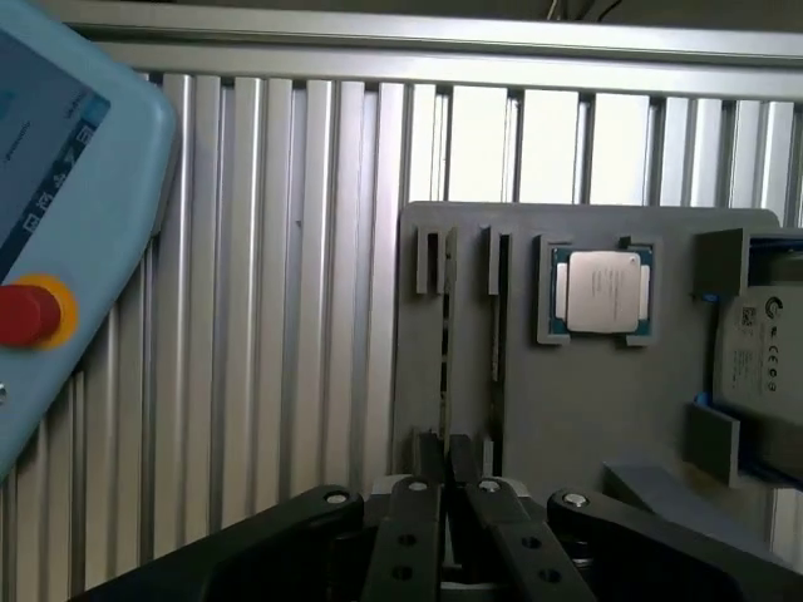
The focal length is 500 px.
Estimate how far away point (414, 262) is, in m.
0.269
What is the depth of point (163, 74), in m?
0.275
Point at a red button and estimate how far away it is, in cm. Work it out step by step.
Location: (29, 307)
Opposite edges: (30, 286), (30, 345)
Span in the image = 345 - 286 = 59 px
True span: about 2.7 cm
Depth = focal length * true span / span in the image = 500 * 2.7 / 59 = 22.9 cm
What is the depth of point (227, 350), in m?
0.279
